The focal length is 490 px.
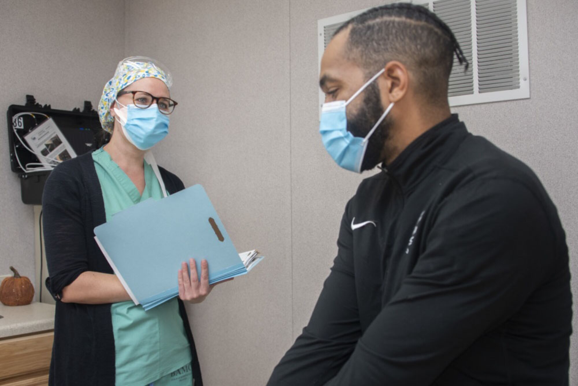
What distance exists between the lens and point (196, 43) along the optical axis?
7.85ft

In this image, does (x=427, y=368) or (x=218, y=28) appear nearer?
(x=427, y=368)

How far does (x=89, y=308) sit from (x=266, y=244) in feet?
2.91

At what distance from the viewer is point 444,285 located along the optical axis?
2.18ft

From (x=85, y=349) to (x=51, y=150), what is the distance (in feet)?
3.74

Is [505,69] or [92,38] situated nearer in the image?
[505,69]

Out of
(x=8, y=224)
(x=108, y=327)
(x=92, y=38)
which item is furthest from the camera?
(x=92, y=38)

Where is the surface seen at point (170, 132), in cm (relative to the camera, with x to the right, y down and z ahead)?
(-60, -31, 247)

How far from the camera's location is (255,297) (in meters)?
2.18

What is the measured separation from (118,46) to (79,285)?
169 cm

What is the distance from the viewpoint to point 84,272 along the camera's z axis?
1392 mm

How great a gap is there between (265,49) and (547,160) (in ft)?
4.04

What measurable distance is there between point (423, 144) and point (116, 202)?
103 cm

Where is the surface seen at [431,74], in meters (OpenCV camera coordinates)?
(0.25, -0.21, 0.86)

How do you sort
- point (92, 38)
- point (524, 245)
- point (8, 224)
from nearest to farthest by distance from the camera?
point (524, 245) → point (8, 224) → point (92, 38)

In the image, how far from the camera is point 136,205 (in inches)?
53.7

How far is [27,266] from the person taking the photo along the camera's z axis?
220cm

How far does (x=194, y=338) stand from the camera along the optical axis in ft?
7.60

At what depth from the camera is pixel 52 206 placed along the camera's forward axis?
1.39m

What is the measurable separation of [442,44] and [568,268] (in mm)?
427

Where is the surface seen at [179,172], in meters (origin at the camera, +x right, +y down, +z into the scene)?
(-0.55, -0.10, 2.44)

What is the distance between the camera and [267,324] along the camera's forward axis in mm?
2143
